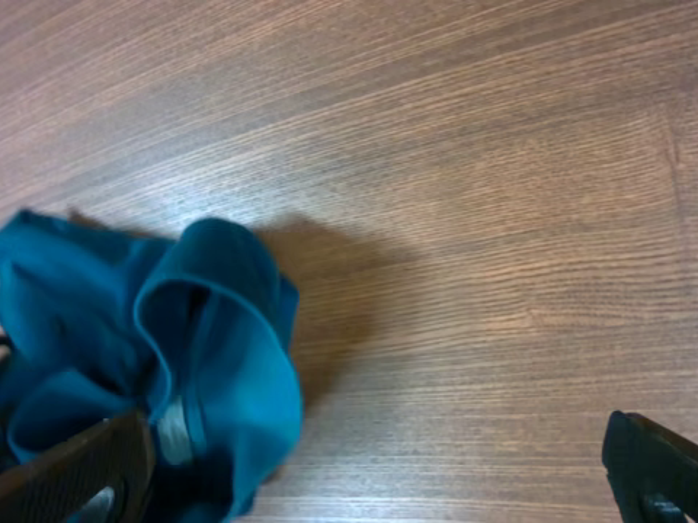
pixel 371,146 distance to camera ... 27.3 cm.
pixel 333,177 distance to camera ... 28.4 cm.
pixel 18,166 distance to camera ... 39.6 cm.
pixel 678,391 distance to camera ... 21.3 cm.
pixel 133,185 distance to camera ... 34.7 cm.
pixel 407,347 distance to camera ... 26.7 cm.
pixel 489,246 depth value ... 24.8 cm.
